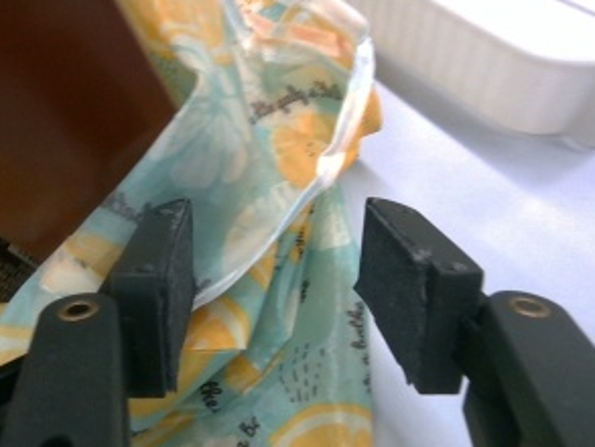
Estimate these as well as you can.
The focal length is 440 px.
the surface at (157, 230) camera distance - 7.6 centimeters
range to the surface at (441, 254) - 7.6 centimeters
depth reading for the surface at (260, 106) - 13.4 centimeters
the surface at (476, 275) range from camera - 7.2 centimeters
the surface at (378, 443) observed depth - 12.2 centimeters
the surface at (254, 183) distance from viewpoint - 10.8 centimeters
